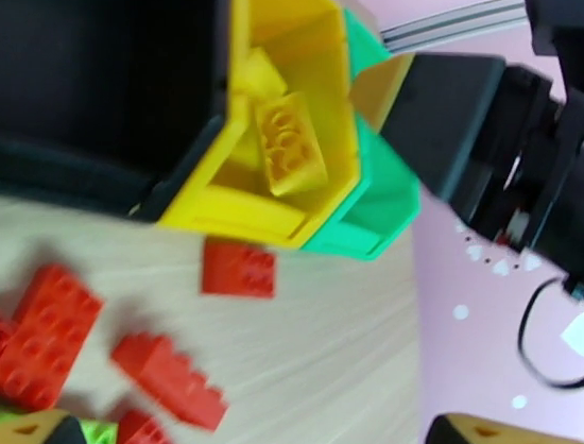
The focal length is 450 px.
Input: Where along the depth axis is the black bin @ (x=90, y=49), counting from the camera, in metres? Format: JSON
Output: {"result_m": 0.214}
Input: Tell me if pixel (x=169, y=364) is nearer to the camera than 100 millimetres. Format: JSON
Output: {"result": false}
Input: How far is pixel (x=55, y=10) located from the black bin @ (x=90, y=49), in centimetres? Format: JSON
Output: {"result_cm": 3.2}
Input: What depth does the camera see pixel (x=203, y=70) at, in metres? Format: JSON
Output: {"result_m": 0.191}
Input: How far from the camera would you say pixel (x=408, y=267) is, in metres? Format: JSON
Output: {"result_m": 0.562}
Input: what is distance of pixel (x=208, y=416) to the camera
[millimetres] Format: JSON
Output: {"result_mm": 221}
